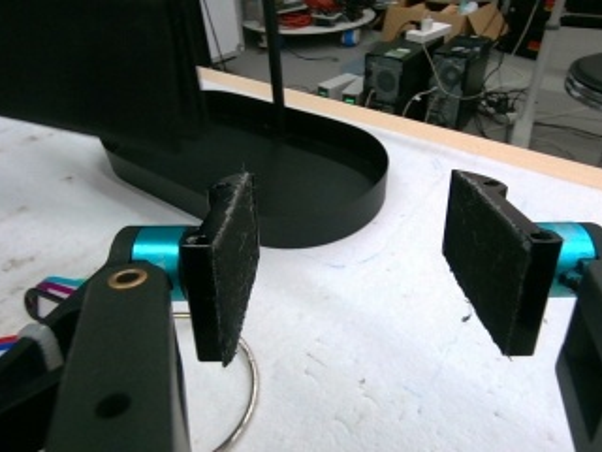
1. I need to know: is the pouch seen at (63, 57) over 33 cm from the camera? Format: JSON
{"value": false}
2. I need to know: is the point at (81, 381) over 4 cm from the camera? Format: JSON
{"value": true}
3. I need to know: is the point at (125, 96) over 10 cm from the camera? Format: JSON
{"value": true}
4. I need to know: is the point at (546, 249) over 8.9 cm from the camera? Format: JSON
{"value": false}
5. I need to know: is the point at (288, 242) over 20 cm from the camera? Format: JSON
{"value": true}
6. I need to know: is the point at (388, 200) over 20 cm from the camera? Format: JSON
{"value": true}
